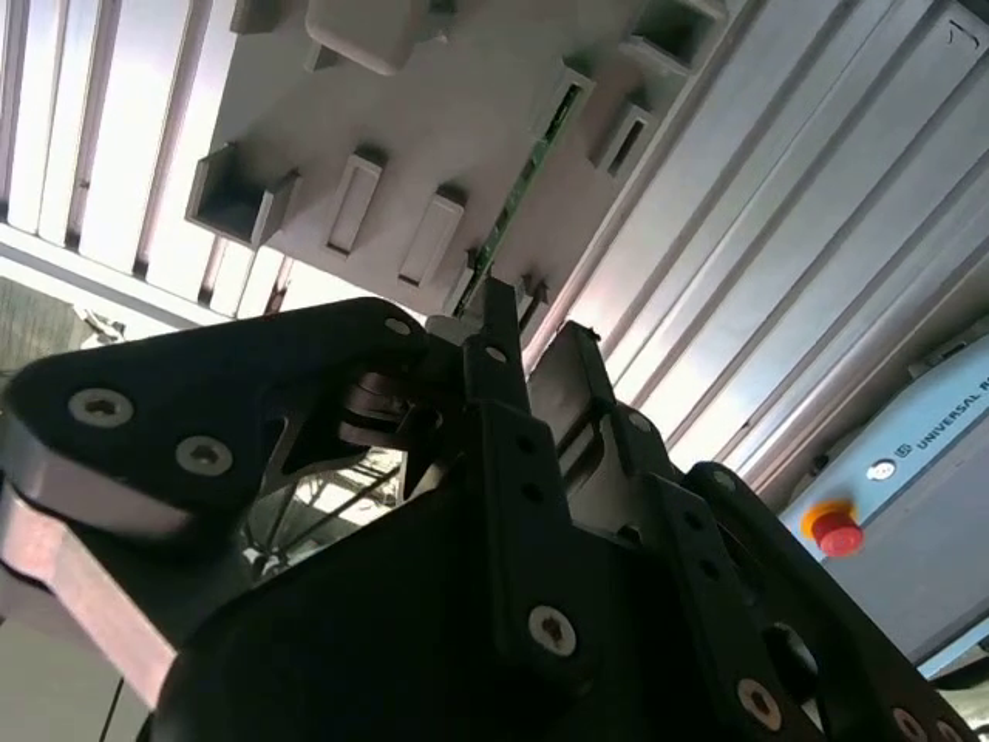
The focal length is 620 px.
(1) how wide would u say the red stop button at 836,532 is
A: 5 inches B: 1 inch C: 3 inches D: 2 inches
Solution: B
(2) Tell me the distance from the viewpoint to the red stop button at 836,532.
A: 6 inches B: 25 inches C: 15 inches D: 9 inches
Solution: C
